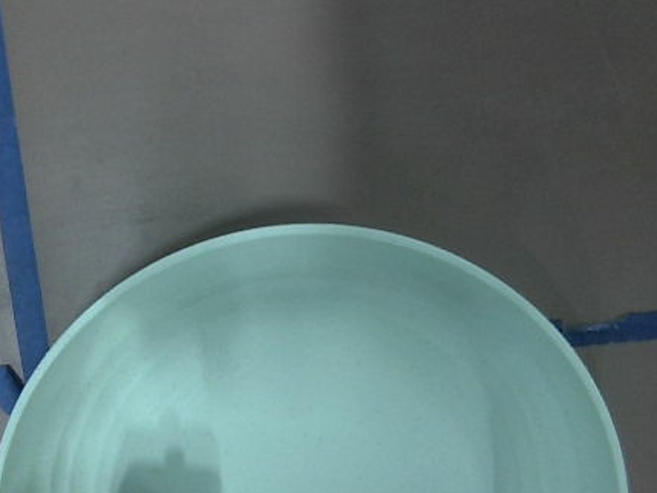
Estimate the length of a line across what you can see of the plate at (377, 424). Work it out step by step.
True size ≈ 18.3 cm
Edge pixels: (3, 437), (616, 437)
Apparent size = 616 − 3 = 613 px
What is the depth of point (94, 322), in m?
0.21
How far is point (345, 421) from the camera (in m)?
0.24
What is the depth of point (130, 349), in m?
0.23
